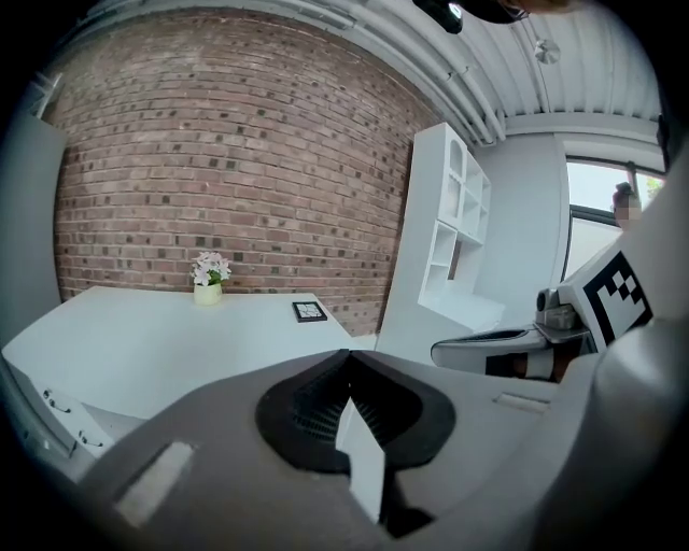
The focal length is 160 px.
Find the real distance, not the image one, between the surface at (364, 246) and the surface at (390, 301). (in centimetres) Roughly is fine. Leave out the unit.

43

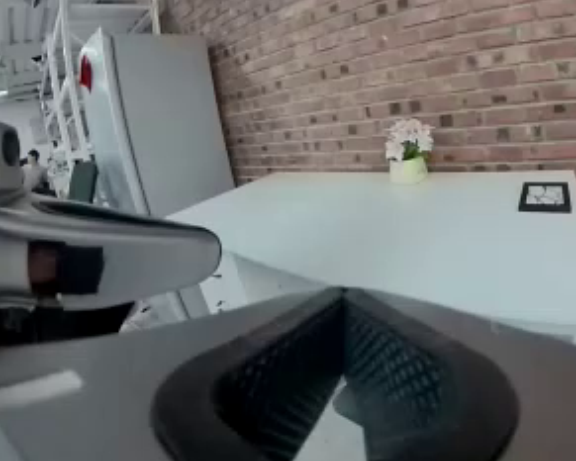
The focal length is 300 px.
Find the real distance, not the image one, between the surface at (268, 139) and the surface at (355, 48). (in centimetres) Roughly is fine. Leave out the unit.

63

